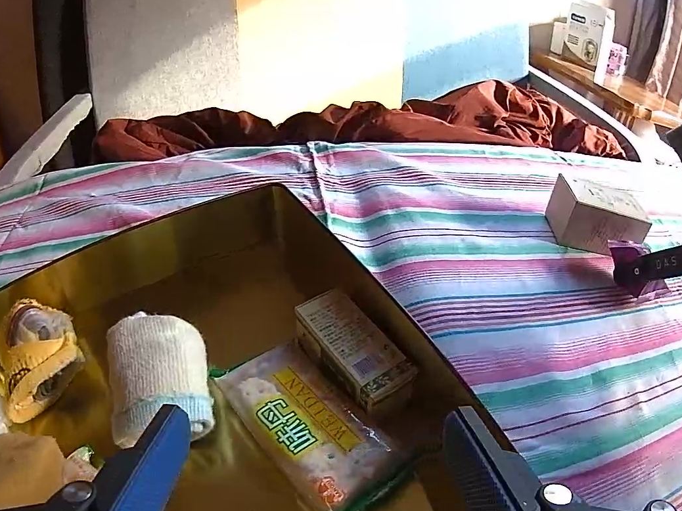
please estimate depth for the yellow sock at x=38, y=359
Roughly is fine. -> Around 20 centimeters.
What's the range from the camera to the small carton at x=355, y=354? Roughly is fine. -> The depth is 20 centimeters.
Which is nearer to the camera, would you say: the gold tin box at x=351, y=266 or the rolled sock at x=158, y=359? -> It's the rolled sock.
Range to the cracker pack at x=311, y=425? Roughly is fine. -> Somewhere near 18 centimeters.
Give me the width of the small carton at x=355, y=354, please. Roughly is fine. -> 3 centimeters
